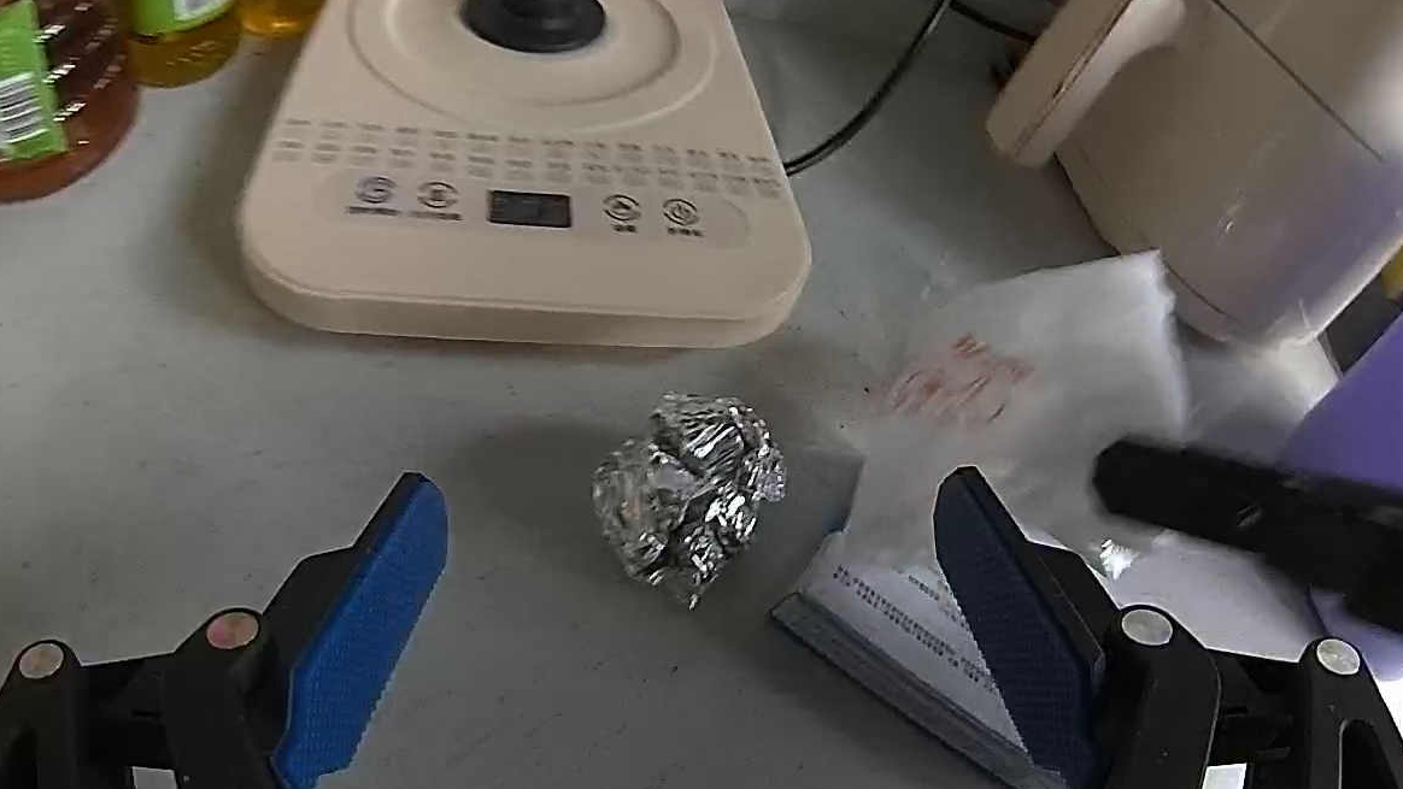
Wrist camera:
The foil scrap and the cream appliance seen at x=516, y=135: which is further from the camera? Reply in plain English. The cream appliance is the more distant one.
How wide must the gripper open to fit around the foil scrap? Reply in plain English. 45 millimetres
